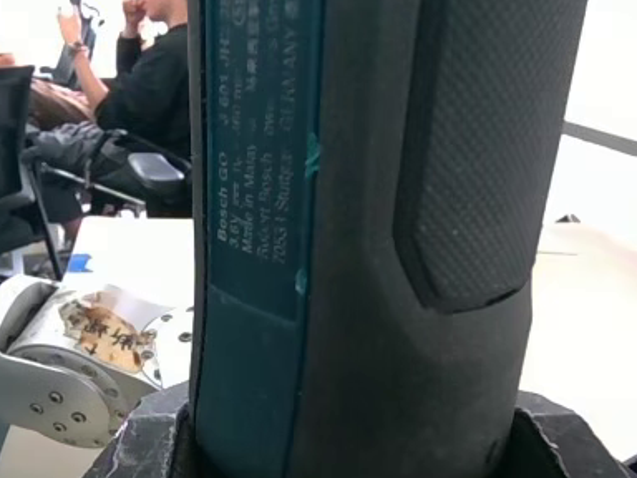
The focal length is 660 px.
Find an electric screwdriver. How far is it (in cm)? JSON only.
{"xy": [380, 118], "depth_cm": 5.4}
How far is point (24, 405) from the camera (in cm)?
25.1
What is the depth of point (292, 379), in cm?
6.2
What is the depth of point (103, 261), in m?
0.541
